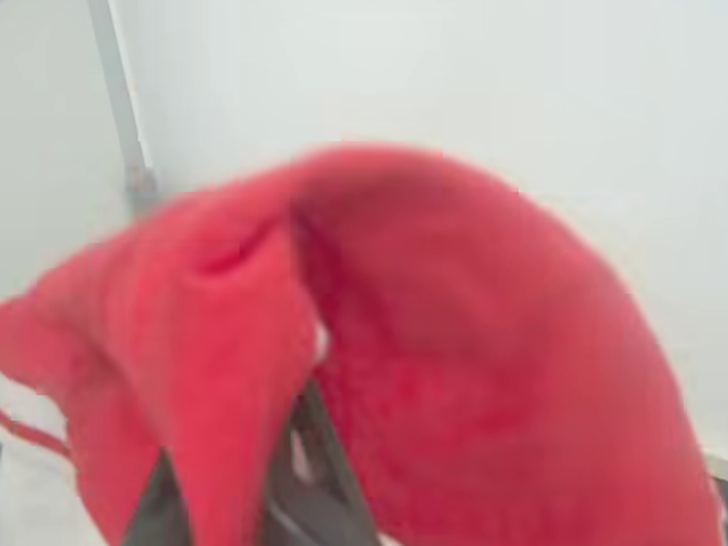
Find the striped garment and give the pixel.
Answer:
(492, 353)

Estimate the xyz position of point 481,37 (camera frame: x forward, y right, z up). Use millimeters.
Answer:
(593, 80, 168)

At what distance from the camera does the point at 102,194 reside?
0.787 meters

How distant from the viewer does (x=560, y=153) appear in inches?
23.53

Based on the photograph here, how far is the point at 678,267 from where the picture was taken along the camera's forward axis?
0.579 m

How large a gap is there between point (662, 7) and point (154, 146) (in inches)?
19.76

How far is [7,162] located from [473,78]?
41.3 cm

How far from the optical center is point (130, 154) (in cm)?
80.2

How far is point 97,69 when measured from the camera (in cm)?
75.0

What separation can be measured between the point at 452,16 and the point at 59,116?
0.373 metres

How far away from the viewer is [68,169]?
2.442 ft

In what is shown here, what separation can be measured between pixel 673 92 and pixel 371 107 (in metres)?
0.222

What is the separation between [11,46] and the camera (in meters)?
0.665

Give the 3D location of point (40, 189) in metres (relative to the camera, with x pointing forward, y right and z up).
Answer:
(0.723, -0.310, 0.081)

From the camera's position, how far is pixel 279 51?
2.234 feet
